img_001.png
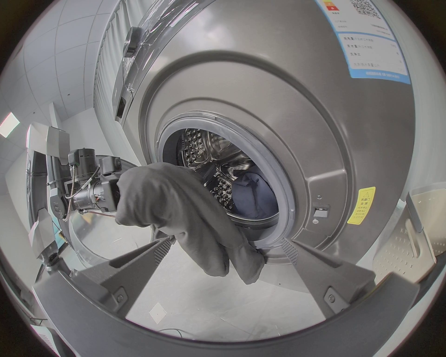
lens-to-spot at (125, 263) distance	1.9 inches.
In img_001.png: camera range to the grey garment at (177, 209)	5.7 inches.
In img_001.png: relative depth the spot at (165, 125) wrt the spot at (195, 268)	-14.2 inches.
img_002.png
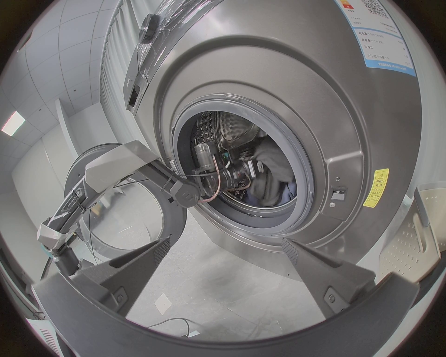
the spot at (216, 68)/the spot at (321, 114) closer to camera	The spot at (321, 114).
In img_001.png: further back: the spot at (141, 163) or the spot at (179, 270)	The spot at (179, 270).
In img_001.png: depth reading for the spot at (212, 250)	7.2 inches.
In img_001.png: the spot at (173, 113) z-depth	6.8 inches.
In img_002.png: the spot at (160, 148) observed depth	13.1 inches.
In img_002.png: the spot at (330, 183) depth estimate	4.7 inches.
